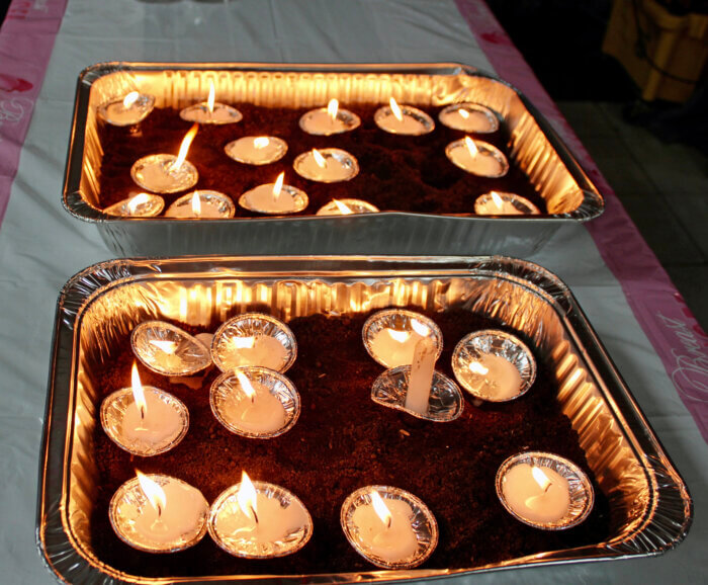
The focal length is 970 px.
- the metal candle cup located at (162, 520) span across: 7 cm
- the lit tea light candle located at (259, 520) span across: 7 cm
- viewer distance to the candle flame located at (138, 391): 72 cm
